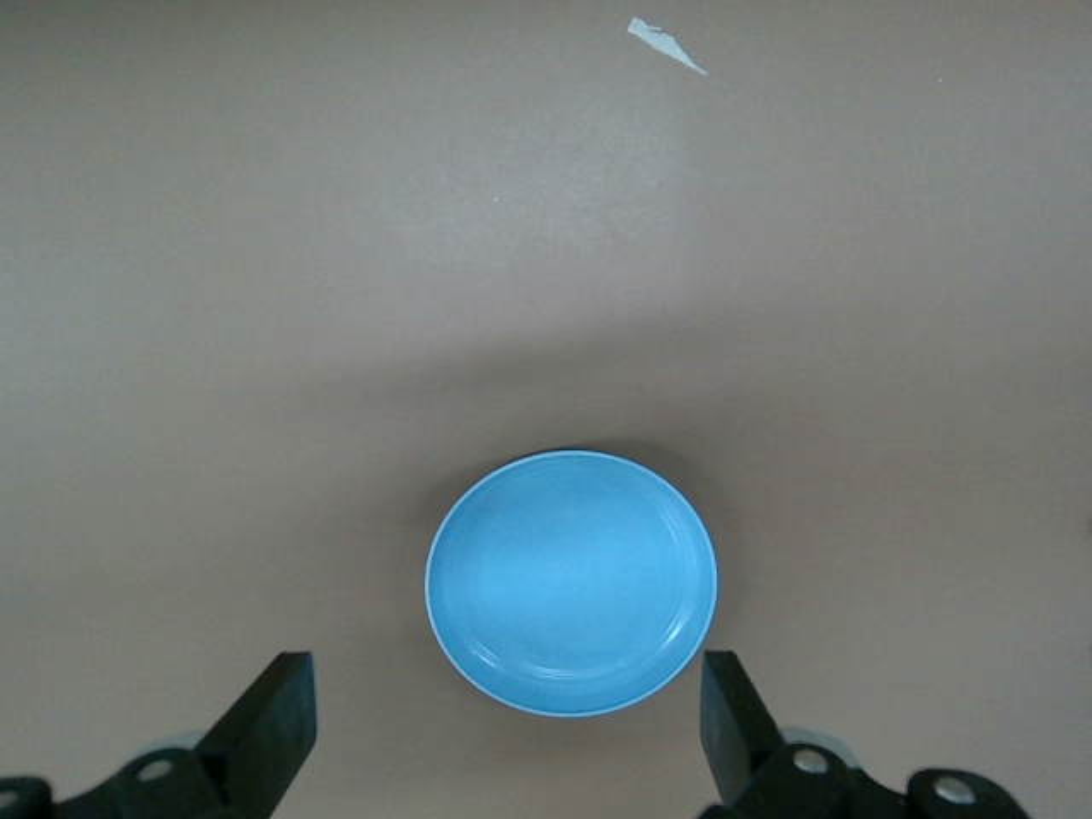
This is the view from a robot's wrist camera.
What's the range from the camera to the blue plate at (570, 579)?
18.5 in
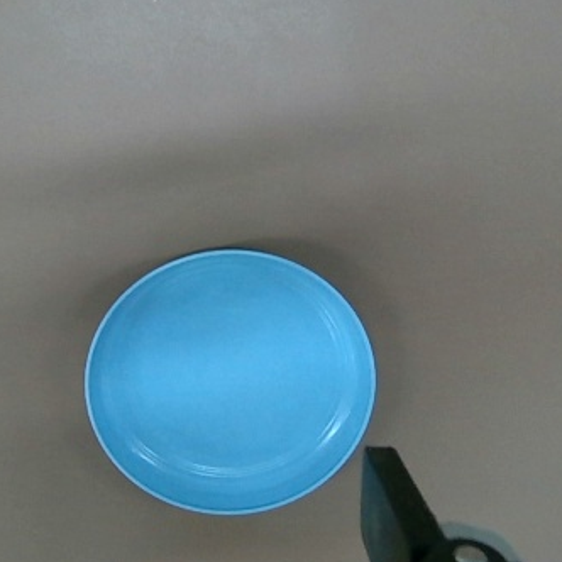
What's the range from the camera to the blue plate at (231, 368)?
18.4 in
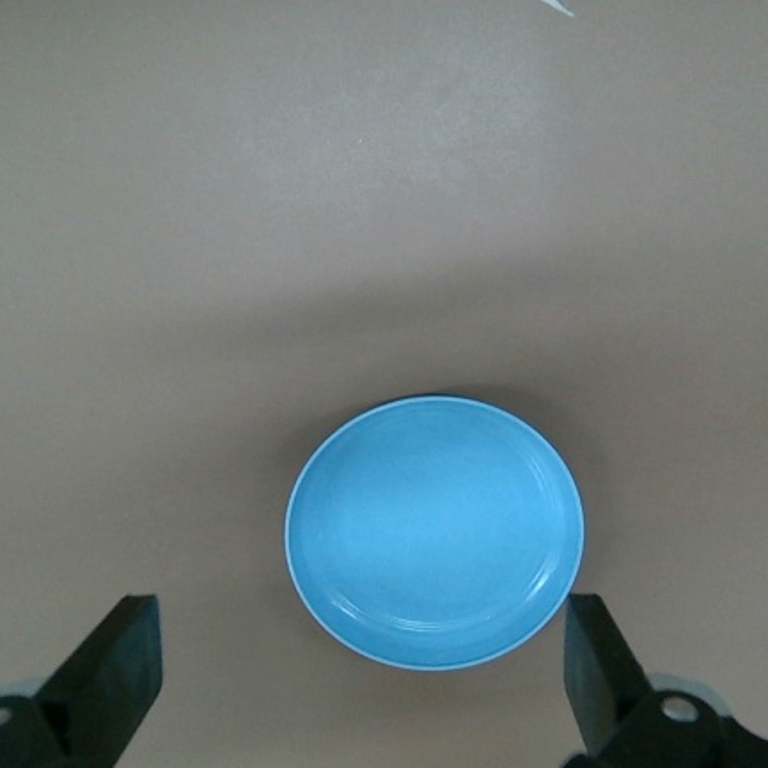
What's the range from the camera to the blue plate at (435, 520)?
18.7 in
